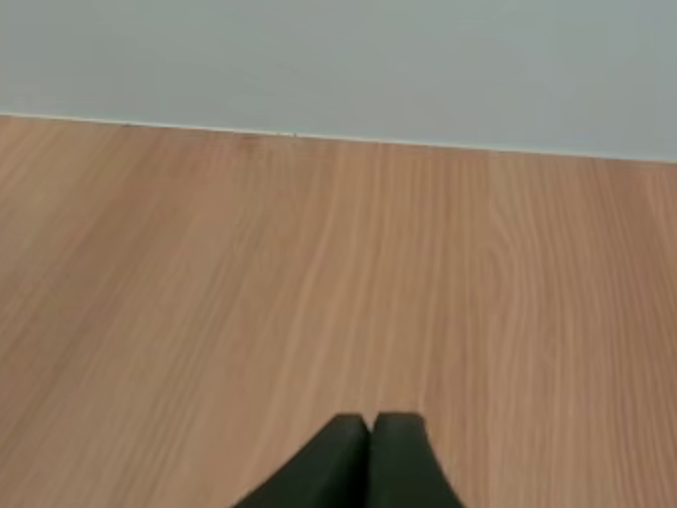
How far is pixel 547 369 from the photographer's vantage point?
293mm

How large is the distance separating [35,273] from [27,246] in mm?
20

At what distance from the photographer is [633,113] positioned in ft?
1.294

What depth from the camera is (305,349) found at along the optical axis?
0.306 metres

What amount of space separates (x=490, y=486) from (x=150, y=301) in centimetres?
15.8

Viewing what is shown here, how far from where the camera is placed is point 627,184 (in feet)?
1.285

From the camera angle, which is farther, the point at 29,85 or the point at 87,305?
the point at 29,85

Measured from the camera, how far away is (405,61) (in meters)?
0.399

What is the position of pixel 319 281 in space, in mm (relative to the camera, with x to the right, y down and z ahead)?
(-7, 11, 338)

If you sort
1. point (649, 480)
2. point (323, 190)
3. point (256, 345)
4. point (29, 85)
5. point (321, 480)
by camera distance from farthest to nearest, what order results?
1. point (29, 85)
2. point (323, 190)
3. point (256, 345)
4. point (649, 480)
5. point (321, 480)

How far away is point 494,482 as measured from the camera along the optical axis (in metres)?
0.254

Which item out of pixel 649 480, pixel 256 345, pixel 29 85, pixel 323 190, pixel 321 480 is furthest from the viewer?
pixel 29 85

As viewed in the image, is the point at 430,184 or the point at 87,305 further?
the point at 430,184

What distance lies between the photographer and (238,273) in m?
0.344

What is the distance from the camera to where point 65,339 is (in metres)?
0.316

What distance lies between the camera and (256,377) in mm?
296

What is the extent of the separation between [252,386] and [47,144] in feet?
0.693

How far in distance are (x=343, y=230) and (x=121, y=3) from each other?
0.163 m

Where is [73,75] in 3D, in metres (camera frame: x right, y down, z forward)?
(-0.138, -0.095, 0.436)

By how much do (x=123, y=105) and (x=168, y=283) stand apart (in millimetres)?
145

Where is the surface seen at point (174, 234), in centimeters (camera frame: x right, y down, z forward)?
(-7.2, -0.9, 36.7)

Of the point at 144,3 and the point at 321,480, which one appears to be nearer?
the point at 321,480

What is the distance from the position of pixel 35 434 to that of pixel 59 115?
0.226 meters
